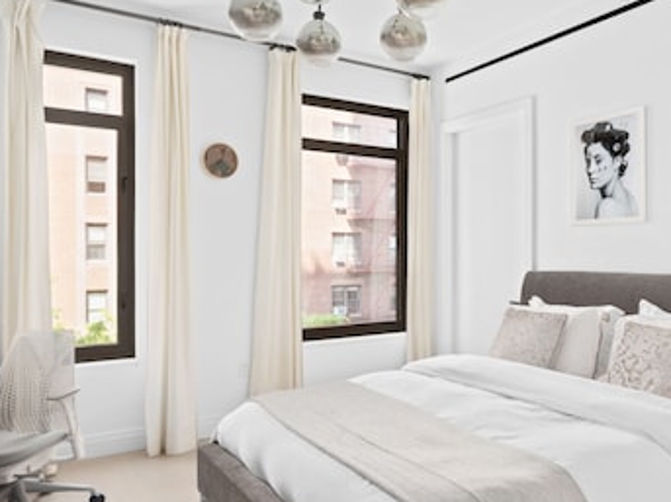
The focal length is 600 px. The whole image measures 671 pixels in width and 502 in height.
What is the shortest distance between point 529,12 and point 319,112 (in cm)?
178

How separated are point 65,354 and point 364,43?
9.79 ft

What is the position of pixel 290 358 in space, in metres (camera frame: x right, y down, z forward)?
(-0.31, 0.79, 4.44)

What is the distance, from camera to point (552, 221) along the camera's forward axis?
400 cm

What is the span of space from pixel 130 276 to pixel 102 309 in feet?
0.91

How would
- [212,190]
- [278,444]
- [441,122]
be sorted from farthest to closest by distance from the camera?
[441,122] > [212,190] > [278,444]

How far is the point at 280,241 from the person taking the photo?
4.41 meters

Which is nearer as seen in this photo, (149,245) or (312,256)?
(149,245)

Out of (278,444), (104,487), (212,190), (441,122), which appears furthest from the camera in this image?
(441,122)

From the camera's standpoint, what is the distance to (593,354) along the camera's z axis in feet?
10.1

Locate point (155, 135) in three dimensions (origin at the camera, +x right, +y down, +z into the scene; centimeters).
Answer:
(-115, -75, 401)

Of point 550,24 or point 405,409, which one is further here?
point 550,24

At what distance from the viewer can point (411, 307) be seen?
201 inches

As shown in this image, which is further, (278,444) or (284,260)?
(284,260)

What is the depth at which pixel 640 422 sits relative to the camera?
2.14 m

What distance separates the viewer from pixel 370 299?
202 inches

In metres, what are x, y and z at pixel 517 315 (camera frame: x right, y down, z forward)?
(1.08, 0.38, 3.41)

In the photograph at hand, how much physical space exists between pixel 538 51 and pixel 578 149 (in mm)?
814

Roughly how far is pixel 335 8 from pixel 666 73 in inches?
81.6

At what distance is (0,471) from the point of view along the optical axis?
9.06 feet

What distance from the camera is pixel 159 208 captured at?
4.01 meters

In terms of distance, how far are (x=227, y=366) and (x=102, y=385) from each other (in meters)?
0.80

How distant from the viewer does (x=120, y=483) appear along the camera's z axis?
139 inches
